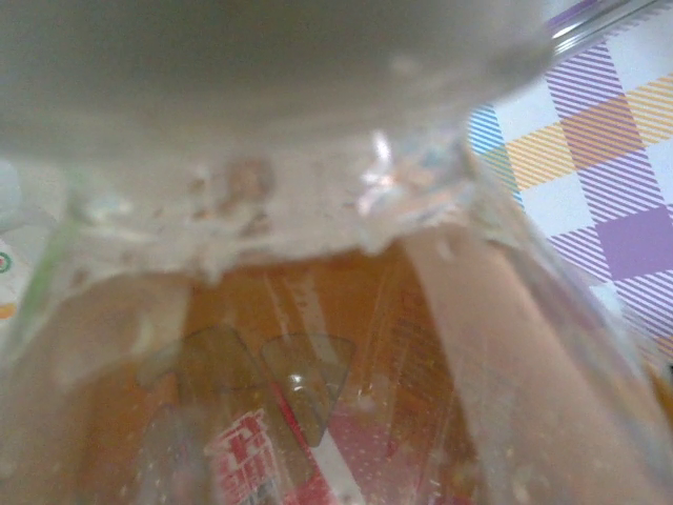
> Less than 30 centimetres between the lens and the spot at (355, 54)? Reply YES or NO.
YES
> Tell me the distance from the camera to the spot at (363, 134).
24.5 centimetres
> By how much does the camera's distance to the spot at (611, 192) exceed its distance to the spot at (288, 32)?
41.5 centimetres
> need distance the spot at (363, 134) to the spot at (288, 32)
7.3 centimetres
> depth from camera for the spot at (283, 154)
23.3 centimetres
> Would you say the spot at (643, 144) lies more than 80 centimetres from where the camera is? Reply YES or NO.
NO
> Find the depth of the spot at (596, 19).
60.0 centimetres
